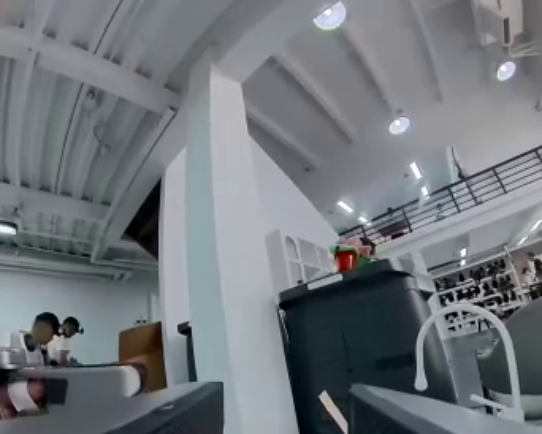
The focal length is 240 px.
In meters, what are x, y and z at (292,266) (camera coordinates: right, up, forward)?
(0.206, -0.481, 2.274)

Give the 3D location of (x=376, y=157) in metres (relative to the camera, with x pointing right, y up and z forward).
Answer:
(2.680, 1.607, 5.899)

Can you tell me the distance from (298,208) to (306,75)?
289.2 cm

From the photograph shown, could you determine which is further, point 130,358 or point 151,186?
point 151,186

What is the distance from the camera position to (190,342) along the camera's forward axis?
1.22 meters

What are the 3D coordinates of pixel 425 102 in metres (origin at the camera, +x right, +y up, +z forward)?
(3.430, 2.773, 4.762)

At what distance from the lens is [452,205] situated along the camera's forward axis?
16.552 ft

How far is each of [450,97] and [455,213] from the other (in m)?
2.66

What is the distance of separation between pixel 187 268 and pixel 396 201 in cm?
671.9

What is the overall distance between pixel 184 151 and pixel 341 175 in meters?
5.15

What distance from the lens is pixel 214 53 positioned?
1.44 meters

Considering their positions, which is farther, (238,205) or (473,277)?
(473,277)

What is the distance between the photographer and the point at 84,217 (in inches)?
95.80

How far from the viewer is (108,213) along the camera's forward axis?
2467 millimetres

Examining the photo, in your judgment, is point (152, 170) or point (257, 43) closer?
point (257, 43)

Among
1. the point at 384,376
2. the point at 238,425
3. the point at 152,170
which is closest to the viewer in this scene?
the point at 238,425

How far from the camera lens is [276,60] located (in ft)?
13.76

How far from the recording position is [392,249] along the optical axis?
17.937ft

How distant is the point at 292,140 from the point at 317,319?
5594mm

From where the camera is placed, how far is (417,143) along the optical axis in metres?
5.35

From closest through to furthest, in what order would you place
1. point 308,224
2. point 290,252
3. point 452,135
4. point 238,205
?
1. point 238,205
2. point 290,252
3. point 308,224
4. point 452,135

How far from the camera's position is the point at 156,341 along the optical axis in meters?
1.44

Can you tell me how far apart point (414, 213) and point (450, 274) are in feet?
6.04
